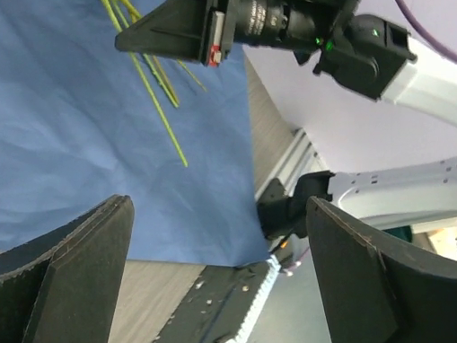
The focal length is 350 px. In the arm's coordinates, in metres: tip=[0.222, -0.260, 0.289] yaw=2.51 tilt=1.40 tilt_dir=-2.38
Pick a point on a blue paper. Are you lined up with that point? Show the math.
Blue paper: pixel (50, 129)
Going straight down, the gripper lands at: (4, 271)
Offset right in the picture ≈ 0.010 m
Offset up in the picture ≈ 0.154 m
Picture right, in the arm's axes = (cos(yaw), sin(yaw)) = (cos(2.51), sin(2.51)) = (-0.807, 0.590)
Picture up, in the arm's axes = (-sin(yaw), cos(yaw)) = (-0.590, -0.807)
Move = offset right × picture right + offset up × picture up = 0.010 × (-0.807, 0.590) + 0.154 × (-0.590, -0.807) = (-0.099, -0.118) m
New position = tip + move = (0.222, -0.260) + (-0.099, -0.118) = (0.123, -0.378) m
Distance to move = √((-0.099)² + (-0.118)²) = 0.154 m
Lined up (within 0.02 m)? 0.154 ≥ 0.02, so no
